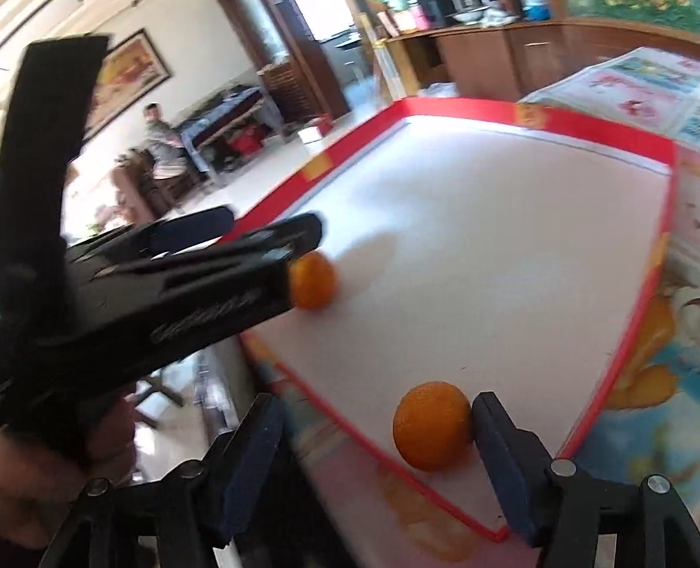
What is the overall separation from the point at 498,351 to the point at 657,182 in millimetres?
171

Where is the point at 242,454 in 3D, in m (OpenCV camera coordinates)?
(-0.028, 0.042, 0.078)

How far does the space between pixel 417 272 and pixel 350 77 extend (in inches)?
170.40

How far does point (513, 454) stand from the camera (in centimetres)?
7.3

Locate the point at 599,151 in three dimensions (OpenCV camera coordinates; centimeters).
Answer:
(17.4, -9.8, 19.1)

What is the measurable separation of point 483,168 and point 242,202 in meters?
2.733

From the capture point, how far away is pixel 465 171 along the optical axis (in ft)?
0.771

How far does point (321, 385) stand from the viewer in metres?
0.160

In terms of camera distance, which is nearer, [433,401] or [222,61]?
[433,401]

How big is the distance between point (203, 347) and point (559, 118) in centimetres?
25.7

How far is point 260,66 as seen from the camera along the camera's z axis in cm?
398.4

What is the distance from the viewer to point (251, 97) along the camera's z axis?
3.158 m

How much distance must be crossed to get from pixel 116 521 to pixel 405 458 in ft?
0.301

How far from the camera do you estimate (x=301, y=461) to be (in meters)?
0.143

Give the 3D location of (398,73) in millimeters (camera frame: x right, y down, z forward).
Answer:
(266, -1268, 1826)

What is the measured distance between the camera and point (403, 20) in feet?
4.786

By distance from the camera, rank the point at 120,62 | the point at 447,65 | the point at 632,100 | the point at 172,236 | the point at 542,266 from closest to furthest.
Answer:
the point at 542,266 → the point at 172,236 → the point at 632,100 → the point at 447,65 → the point at 120,62

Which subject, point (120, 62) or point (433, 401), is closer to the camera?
point (433, 401)

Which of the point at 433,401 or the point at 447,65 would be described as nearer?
the point at 433,401

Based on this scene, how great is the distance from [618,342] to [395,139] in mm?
262

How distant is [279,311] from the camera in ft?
0.358

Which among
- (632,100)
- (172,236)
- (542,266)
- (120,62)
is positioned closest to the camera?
(542,266)

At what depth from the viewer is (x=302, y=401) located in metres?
0.165
